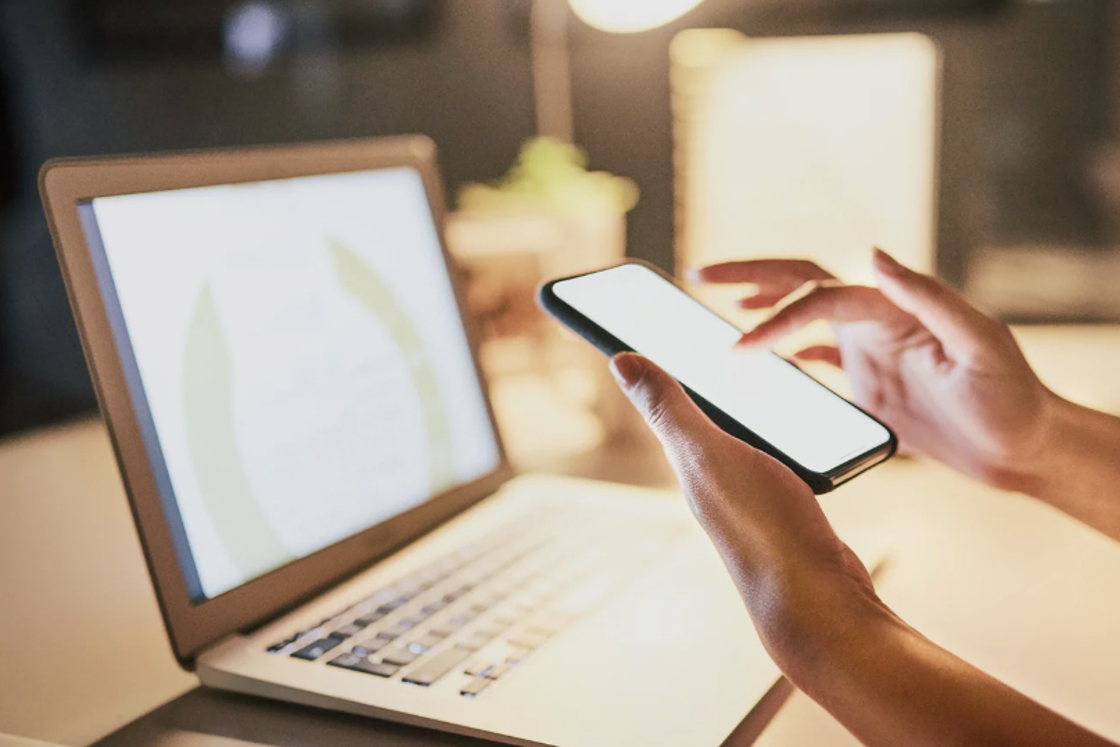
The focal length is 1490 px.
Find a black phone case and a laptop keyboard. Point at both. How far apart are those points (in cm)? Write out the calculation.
Black phone case: at (709, 406), depth ≈ 57.8 cm
Laptop keyboard: at (484, 602), depth ≈ 59.5 cm
Gap across the image ≈ 11.8 cm
Depth gap = 59.5 - 57.8 = 1.7 cm
Distance = √(gap across the image² + depth gap²) = √(11.8² + 1.7²) = 11.9 cm
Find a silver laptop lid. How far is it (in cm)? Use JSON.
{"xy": [275, 365], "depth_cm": 62.0}
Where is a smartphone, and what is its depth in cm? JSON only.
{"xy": [722, 370], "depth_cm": 63.0}
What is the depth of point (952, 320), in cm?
63.0
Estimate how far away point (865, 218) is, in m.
0.959
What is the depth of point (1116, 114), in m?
1.187
